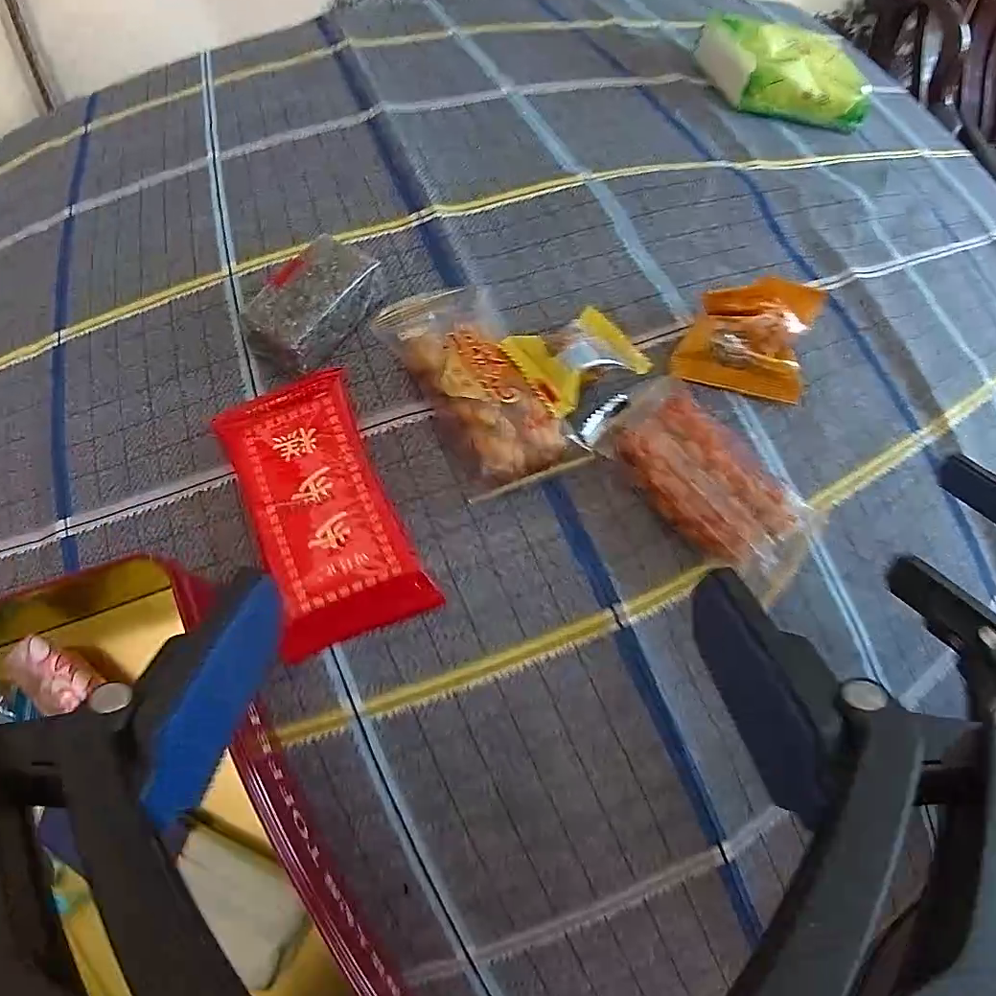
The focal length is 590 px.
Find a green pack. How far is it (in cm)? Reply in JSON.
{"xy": [789, 71], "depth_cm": 35.6}
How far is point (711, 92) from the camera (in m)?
0.400
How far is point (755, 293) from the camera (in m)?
0.252
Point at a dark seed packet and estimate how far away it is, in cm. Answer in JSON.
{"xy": [309, 310], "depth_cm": 23.8}
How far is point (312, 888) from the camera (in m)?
0.126
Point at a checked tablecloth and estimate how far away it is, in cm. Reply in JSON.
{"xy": [589, 769], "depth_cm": 18.6}
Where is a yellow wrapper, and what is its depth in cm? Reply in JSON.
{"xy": [567, 360], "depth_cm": 23.7}
